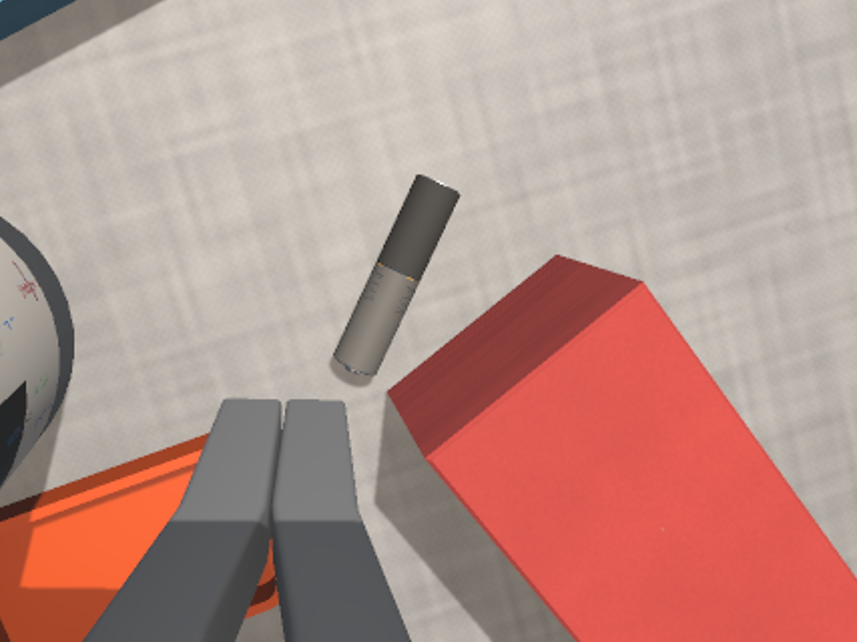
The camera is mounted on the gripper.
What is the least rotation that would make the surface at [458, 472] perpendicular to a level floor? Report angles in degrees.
~89 degrees

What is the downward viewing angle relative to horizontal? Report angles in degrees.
~74 degrees

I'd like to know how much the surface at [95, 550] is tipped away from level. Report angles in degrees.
~0 degrees

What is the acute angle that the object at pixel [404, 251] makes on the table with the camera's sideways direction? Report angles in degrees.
~64 degrees

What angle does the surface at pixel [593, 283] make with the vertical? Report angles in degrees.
~0 degrees

